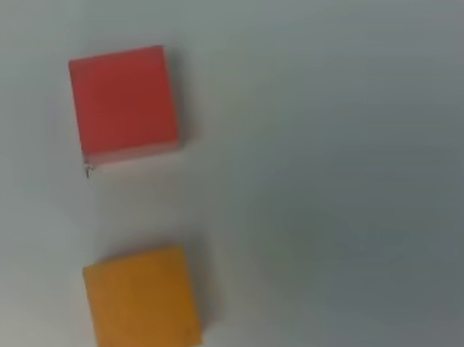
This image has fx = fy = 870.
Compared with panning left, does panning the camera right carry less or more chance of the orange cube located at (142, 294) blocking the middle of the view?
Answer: less
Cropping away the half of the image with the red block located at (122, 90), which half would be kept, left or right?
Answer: right
